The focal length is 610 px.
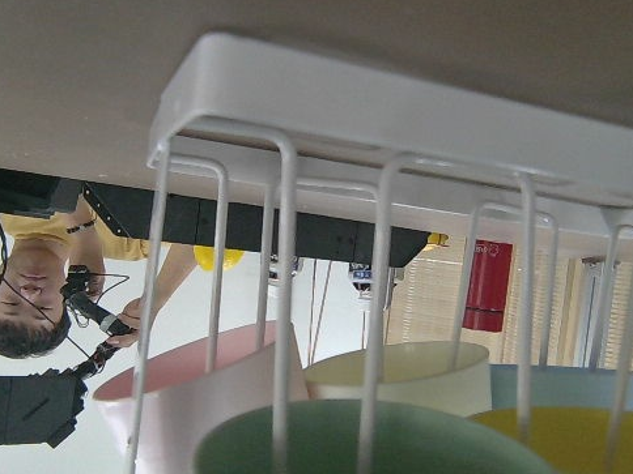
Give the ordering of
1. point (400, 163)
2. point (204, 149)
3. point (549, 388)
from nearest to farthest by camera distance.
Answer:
point (400, 163)
point (204, 149)
point (549, 388)

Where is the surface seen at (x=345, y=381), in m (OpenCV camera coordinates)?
(0.011, 0.053, 0.221)

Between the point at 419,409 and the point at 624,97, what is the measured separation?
0.290 ft

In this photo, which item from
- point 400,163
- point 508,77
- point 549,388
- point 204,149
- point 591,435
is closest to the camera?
point 508,77

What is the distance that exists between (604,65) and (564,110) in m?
0.031

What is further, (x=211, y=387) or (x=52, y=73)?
(x=211, y=387)

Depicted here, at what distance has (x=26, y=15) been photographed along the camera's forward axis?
112mm

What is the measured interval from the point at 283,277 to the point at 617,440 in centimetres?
11.3

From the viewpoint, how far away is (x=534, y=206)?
16.1 cm

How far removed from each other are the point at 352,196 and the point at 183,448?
0.393 ft

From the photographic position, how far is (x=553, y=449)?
0.179m

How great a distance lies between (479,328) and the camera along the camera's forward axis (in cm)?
84.7

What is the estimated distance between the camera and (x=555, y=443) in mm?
181

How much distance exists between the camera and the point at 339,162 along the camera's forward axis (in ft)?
0.829

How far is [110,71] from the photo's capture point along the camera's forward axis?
14.5cm

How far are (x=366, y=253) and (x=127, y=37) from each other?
58.9 cm

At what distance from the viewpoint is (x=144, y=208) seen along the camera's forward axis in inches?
22.36

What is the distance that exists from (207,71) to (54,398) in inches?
44.77

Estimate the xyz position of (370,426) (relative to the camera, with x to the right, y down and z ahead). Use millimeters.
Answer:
(13, 45, 144)

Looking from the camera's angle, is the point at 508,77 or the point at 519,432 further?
the point at 519,432

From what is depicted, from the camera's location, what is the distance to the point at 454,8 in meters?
0.087

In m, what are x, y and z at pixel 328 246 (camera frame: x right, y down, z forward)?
(0.013, 0.010, 0.663)
